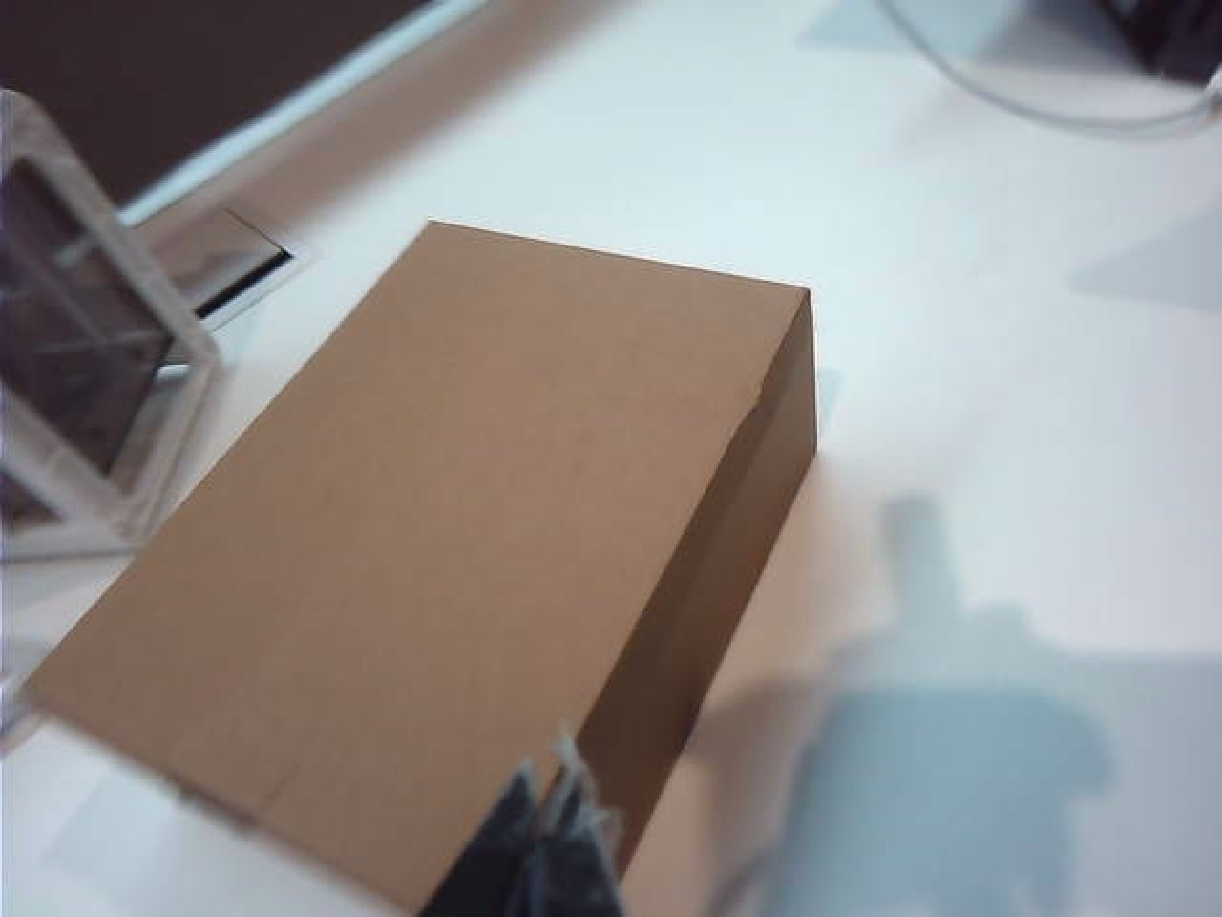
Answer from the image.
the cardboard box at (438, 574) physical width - 19 centimeters.
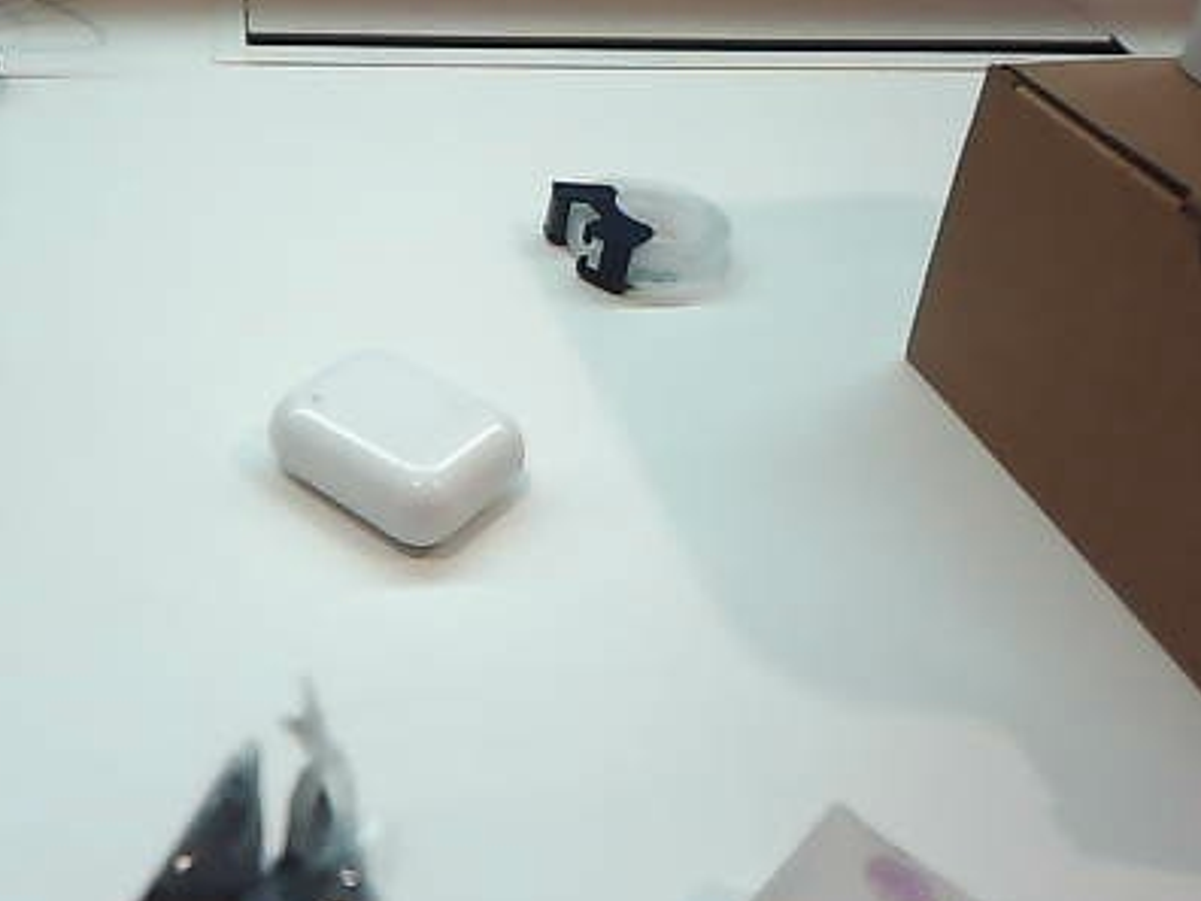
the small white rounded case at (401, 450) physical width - 5 centimeters.
